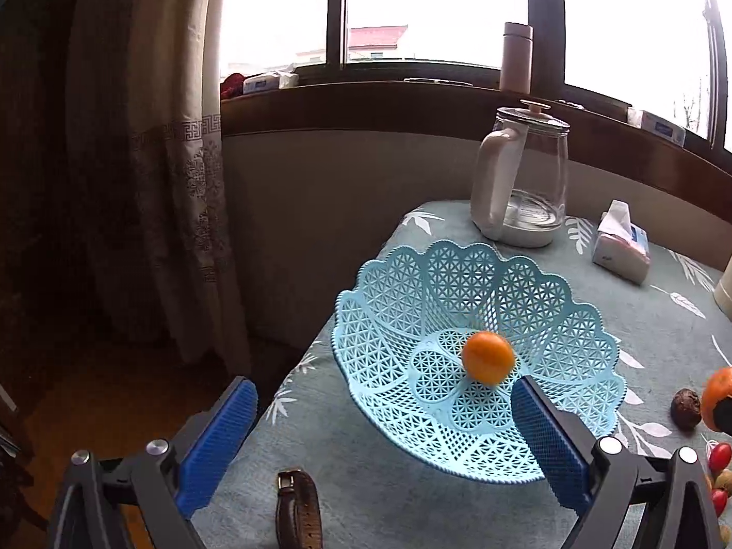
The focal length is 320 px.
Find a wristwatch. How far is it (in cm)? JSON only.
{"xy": [302, 545], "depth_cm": 12.0}
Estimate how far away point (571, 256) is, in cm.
40.7
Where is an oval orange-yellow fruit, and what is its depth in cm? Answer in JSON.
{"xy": [488, 359], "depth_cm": 21.5}
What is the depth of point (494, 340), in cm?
21.9
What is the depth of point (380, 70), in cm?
65.6
